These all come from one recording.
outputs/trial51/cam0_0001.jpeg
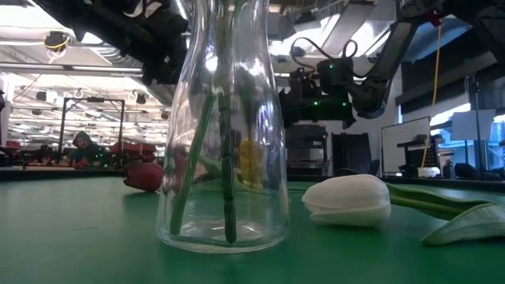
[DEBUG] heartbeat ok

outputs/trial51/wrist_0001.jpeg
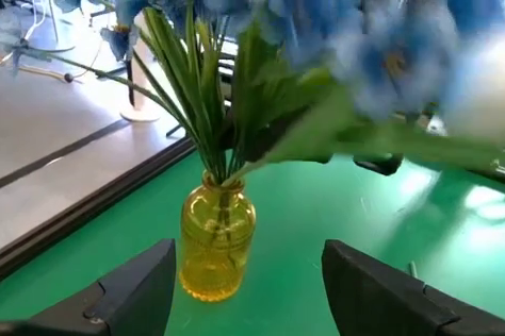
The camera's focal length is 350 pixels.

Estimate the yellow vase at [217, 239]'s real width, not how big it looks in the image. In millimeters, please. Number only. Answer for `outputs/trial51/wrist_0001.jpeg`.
62

